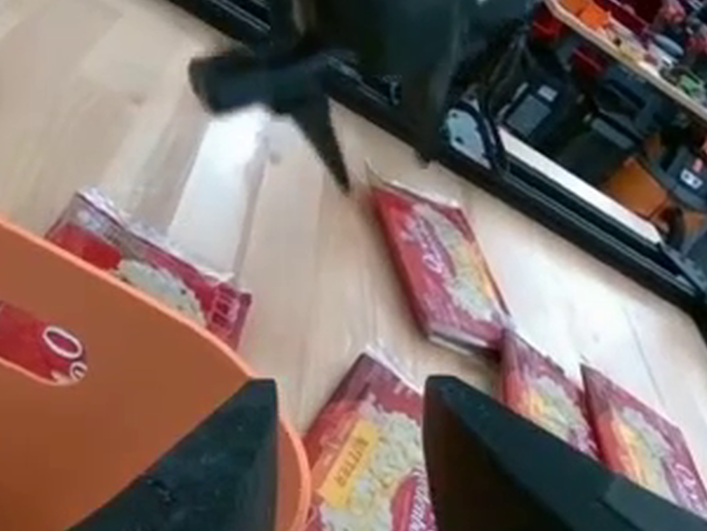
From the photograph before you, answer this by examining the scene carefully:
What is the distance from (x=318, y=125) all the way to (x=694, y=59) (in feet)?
10.898

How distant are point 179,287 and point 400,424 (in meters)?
0.134

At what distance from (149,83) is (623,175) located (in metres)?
2.937

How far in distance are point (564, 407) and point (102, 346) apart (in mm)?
368

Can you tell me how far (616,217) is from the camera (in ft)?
2.889

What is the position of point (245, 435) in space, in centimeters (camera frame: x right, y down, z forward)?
(-1.2, 1.9, 8.3)

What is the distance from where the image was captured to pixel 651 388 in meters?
0.641

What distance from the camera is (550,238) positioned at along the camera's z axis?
0.745 metres

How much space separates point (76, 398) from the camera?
209 mm

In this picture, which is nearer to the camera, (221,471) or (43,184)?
(221,471)

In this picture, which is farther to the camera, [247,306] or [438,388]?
[247,306]

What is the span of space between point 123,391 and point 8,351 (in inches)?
4.07

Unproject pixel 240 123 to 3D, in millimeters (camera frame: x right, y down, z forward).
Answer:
(-84, -104, 551)

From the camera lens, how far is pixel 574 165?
10.195 ft

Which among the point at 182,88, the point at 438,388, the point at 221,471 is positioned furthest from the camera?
the point at 182,88

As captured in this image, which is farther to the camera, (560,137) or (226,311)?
(560,137)

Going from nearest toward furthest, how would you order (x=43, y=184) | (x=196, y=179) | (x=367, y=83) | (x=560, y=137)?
(x=43, y=184) < (x=196, y=179) < (x=367, y=83) < (x=560, y=137)

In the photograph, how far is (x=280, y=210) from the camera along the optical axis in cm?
49.9

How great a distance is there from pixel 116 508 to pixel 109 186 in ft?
1.226

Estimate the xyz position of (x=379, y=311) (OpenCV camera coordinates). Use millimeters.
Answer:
(15, 29, 485)

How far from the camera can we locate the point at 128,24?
21.94 inches

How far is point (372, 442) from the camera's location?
374 millimetres

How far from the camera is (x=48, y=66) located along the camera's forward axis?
45.8 cm
